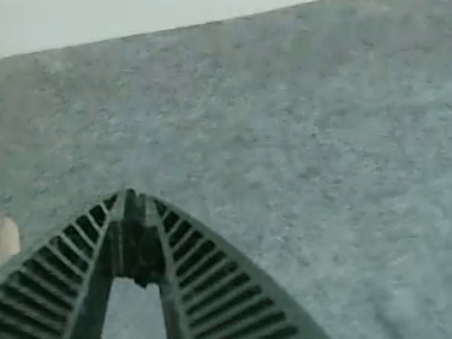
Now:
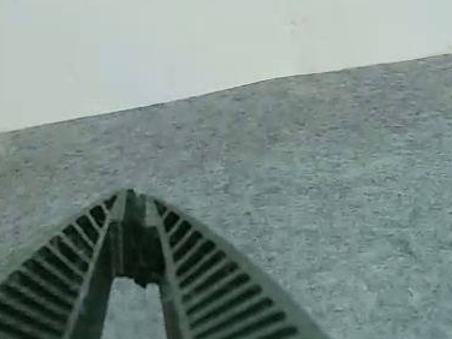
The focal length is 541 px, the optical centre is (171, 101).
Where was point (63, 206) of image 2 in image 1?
[120, 122]
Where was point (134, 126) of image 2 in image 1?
[191, 44]
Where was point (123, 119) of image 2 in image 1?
[180, 37]
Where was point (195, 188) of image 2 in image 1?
[257, 108]
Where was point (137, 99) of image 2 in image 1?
[195, 16]
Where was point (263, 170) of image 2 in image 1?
[329, 91]
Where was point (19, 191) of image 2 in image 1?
[78, 107]
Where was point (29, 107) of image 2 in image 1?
[85, 23]
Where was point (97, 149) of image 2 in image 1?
[155, 67]
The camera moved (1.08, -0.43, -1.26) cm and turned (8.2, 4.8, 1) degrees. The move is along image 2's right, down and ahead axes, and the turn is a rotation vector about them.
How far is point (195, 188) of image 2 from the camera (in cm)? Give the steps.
In image 1: (257, 108)
Lens distortion: small
With the camera's turn undone = (257, 108) rotated by (-8.2, -4.8, -1) degrees = (212, 185)
Parallax in x = 212 - 195 = 17 px
Pixels from centre = 212 - 171 = 41 px
Depth = (focal length · move right - pixels from centre · move ahead) / parallax = (541 · 1.08 - 41 · (-1.26)) / 17 = (584.28 - (-51.66)) / 17 = 635.94 / 17 = 37.4 cm
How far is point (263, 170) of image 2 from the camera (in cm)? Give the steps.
In image 1: (329, 91)
Lens distortion: small
With the camera's turn undone = (329, 91) rotated by (-8.2, -4.8, -1) degrees = (282, 166)
Parallax in x = 282 - 263 = 19 px
Pixels from centre = 282 - 171 = 111 px
Depth = (focal length · move right - pixels from centre · move ahead) / parallax = (541 · 1.08 - 111 · (-1.26)) / 19 = (584.28 - (-139.86)) / 19 = 724.14 / 19 = 38.1 cm
